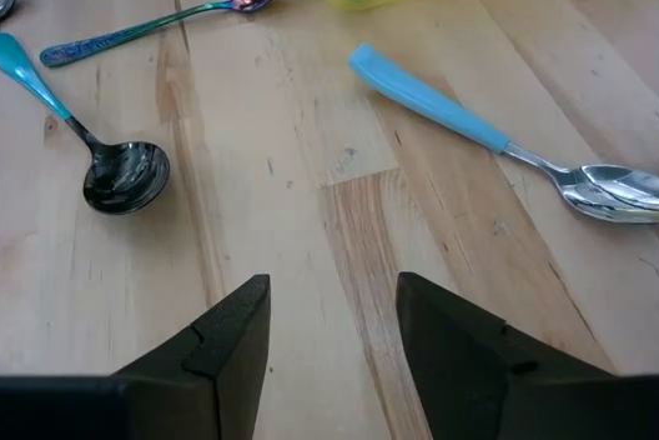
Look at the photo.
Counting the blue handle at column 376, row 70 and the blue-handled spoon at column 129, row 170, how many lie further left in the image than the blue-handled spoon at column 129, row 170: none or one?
none

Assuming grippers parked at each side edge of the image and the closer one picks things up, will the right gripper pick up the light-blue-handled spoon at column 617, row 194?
yes

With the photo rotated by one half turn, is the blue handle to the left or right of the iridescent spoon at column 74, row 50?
left

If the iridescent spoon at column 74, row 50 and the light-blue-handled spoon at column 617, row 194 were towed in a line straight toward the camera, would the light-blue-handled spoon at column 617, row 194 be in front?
yes

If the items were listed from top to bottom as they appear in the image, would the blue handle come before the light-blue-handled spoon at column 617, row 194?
yes

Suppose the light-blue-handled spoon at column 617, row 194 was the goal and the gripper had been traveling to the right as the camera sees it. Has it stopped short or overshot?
stopped short

